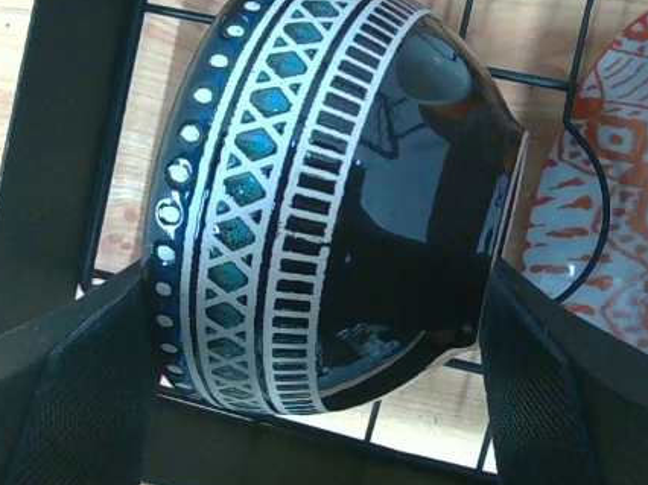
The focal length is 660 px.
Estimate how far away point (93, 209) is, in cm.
21.3
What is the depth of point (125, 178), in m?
0.240
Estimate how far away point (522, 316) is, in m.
0.104
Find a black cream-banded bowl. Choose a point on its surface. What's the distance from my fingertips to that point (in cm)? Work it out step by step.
Where the fingertips would meet: pixel (325, 266), depth ≈ 14.9 cm
Black cream-banded bowl: pixel (336, 169), depth ≈ 10.5 cm
Forward = object depth - fingertip depth = 10.5 - 14.9 = -4.4 cm
Right of the fingertips ≈ 0.4 cm
Down from the fingertips ≈ -2.1 cm
Distance = sqrt(forward^2 + right^2 + down^2) = sqrt((-4.4)^2 + 0.4^2 + (-2.1)^2) = 4.9 cm
